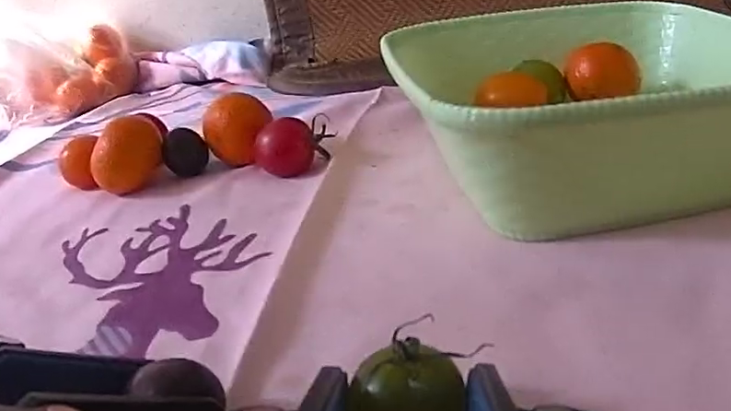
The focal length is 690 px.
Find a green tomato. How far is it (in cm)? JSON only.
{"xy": [406, 393], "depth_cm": 13.6}
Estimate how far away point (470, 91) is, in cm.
34.8
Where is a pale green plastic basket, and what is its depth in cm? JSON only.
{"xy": [723, 135], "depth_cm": 21.3}
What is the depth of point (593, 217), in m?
0.230
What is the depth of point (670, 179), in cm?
22.3
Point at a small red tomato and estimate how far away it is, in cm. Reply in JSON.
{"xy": [283, 147], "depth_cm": 31.0}
